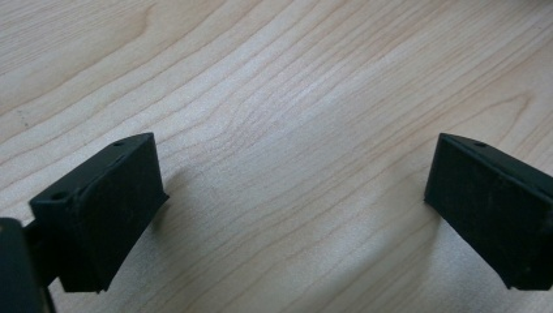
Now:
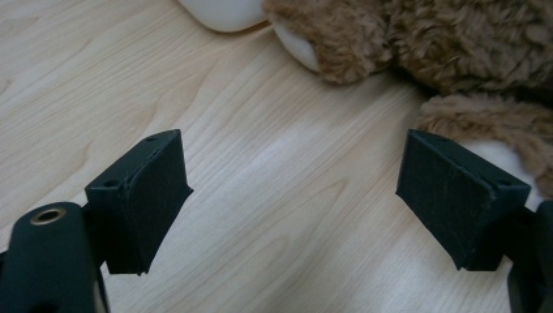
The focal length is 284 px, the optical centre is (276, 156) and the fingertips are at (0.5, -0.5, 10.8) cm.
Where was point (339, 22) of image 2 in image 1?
out of view
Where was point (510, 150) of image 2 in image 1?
out of view
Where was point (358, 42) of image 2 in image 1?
out of view
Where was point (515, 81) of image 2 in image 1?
out of view
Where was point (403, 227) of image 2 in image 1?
out of view
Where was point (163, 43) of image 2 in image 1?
out of view
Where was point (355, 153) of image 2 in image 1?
[539, 61]
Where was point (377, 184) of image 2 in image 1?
out of view
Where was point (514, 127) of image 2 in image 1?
out of view
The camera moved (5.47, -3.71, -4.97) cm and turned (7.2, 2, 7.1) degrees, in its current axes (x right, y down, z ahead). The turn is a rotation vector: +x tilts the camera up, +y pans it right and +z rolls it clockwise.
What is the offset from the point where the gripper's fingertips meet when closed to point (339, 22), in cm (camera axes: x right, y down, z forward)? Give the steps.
Match in image 1: out of view, so can't triangulate
Depth by eye ≈ 17.3 cm
Right of the camera = (x - centre x) · depth / focal length = (339 - 276) · 17.3 / 284 = 3.8 cm
Down from the camera = (y - centre y) · depth / focal length = (22 - 156) · 17.3 / 284 = -8.2 cm
Offset = (right, down, depth) - fingertips = (3.8, -8.2, 17.3) - (0.5, -0.5, 10.8) = (3.3, -7.7, 6.5) cm
Between the fingers? no
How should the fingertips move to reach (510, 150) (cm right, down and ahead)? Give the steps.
Match in image 1: out of view, so can't triangulate
Depth by eye ≈ 11.5 cm
Right of the camera = (x - centre x) · depth / focal length = (510 - 276) · 11.5 / 284 = 9.5 cm
Down from the camera = (y - centre y) · depth / focal length = (150 - 156) · 11.5 / 284 = -0.2 cm
Offset = (right, down, depth) - fingertips = (9.5, -0.2, 11.5) - (0.5, -0.5, 10.8) = (9.0, 0.3, 0.7) cm
Between the fingers? no
